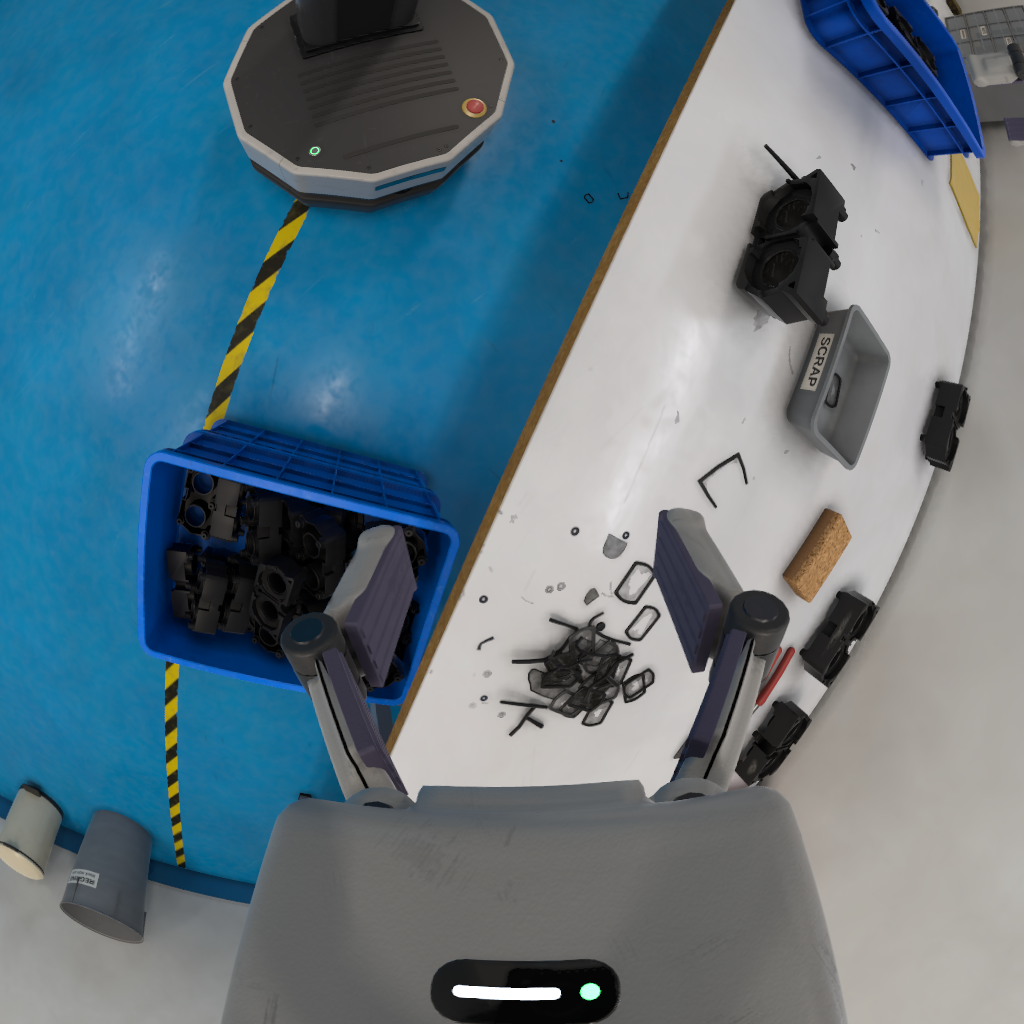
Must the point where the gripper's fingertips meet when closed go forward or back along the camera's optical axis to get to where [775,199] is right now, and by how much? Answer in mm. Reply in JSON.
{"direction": "forward", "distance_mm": 186}

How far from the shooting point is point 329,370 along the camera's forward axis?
3.116ft

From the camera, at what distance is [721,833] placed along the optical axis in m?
0.04

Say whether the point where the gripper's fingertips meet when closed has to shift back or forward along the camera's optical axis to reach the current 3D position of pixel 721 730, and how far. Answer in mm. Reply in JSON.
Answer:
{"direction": "back", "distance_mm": 67}

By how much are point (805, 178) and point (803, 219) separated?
53 millimetres

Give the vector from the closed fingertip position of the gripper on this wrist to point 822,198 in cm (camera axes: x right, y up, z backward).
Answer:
(26.6, 29.0, -13.5)

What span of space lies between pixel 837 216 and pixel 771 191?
0.07m

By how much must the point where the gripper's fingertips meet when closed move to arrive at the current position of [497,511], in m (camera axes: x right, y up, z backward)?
(-0.017, 0.016, -0.221)

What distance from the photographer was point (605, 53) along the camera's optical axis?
825 millimetres

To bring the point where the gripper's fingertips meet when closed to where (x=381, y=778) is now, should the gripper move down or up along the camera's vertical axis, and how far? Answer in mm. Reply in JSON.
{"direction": "down", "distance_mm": 34}

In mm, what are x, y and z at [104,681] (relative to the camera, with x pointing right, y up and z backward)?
(-1268, -527, -960)

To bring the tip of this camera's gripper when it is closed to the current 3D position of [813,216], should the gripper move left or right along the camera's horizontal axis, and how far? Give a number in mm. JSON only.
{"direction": "right", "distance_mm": 250}

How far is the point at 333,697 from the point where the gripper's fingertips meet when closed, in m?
0.07

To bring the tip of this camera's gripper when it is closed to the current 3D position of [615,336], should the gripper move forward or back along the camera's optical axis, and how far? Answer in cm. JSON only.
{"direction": "forward", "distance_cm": 20.2}

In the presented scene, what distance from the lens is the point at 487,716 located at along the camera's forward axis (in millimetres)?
425

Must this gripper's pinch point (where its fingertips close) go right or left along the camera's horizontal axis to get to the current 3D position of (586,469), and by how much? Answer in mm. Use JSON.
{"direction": "right", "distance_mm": 54}

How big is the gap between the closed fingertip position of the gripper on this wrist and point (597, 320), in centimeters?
25.9

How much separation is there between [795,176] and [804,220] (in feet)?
0.24

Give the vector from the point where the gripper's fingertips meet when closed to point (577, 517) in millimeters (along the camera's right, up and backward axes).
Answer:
(49, 11, -245)

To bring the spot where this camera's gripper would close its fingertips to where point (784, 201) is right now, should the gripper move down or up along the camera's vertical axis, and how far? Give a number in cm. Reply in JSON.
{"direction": "up", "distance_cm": 31.3}
